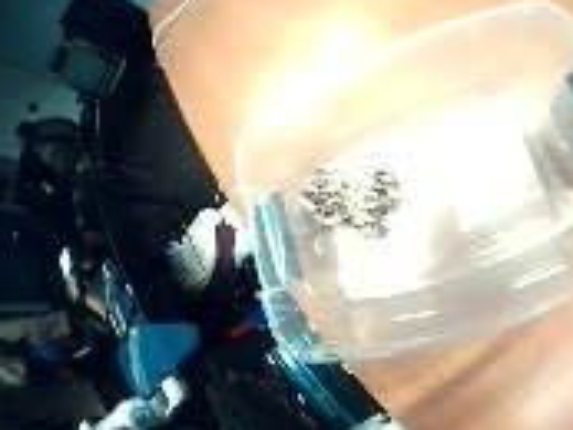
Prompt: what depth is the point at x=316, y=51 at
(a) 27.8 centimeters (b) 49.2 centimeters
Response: (b)

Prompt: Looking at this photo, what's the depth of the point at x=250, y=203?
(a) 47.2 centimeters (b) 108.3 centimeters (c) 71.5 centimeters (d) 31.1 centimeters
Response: (d)

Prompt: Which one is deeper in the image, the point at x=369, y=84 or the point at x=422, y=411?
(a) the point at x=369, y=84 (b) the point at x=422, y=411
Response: (b)

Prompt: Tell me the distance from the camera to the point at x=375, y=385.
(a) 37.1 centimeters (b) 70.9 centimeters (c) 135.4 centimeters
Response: (a)

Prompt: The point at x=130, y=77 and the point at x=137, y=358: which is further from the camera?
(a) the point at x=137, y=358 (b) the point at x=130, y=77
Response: (b)

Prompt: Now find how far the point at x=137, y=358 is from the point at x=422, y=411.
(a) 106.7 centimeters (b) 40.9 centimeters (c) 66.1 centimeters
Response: (c)

